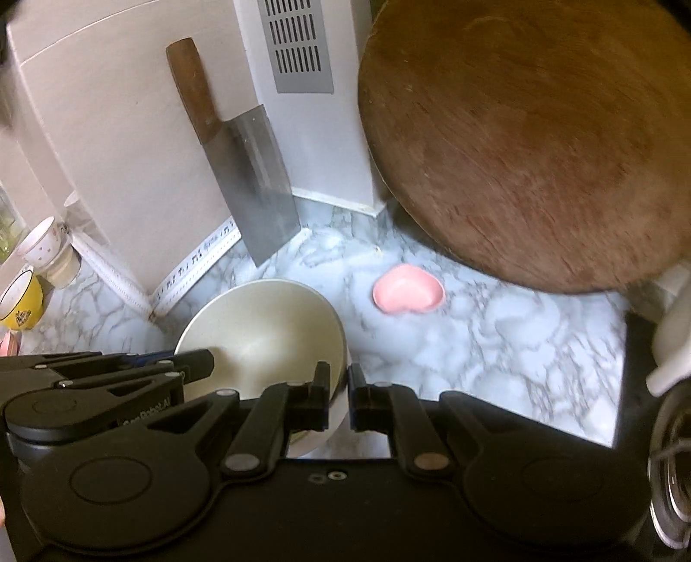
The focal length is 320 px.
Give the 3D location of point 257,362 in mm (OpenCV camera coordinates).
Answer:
(-52, 44, 200)

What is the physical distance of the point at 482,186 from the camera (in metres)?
0.27

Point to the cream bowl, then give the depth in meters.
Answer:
(264, 333), 0.203 meters

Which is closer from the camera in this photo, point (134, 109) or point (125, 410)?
point (125, 410)

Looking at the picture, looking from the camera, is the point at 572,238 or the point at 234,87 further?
the point at 234,87

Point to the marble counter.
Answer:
(497, 329)

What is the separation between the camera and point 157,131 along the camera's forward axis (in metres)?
0.25

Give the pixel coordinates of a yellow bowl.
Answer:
[20,303]

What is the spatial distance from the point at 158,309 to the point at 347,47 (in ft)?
1.11

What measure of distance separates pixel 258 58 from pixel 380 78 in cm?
16.6

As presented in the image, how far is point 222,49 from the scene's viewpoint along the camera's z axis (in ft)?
0.85

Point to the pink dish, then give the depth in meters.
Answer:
(408,288), 0.352 meters

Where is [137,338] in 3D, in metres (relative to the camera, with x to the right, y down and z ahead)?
(-0.274, 0.061, 0.374)

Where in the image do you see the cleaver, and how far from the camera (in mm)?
(255,203), 379 mm

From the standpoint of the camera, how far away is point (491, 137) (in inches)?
9.08

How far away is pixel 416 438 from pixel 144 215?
31.9 cm

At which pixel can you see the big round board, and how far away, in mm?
(531, 138), 211 mm

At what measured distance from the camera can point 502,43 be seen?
16.1 cm

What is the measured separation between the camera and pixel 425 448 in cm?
6.2

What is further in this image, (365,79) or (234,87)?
(234,87)

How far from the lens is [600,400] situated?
24.2 cm

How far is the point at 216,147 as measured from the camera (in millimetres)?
300

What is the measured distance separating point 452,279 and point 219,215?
11.51 inches
